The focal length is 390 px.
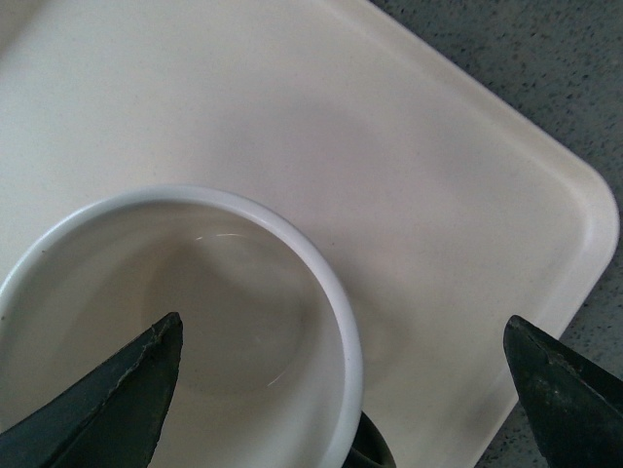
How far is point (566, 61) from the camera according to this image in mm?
200

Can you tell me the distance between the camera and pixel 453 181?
0.629ft

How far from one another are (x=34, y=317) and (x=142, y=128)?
0.361 ft

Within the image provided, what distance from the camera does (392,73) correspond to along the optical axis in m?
0.192

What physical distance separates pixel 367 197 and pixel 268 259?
0.056 metres

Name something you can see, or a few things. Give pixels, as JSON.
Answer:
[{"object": "handle", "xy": [368, 452]}]

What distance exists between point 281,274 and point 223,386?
0.057 metres

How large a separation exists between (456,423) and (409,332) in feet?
0.162

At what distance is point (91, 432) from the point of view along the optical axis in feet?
0.213

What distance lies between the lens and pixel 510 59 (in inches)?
7.79

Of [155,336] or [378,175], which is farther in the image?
[378,175]

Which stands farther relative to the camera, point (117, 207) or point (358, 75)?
point (358, 75)

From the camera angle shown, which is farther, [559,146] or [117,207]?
[559,146]

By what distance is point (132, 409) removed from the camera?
0.253 feet

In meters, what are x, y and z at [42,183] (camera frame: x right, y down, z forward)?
(-0.124, -0.025, 0.177)

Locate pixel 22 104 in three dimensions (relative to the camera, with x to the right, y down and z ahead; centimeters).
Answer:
(-13.4, -6.2, 17.9)

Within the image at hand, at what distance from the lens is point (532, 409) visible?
89 mm

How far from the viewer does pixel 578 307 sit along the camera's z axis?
185mm
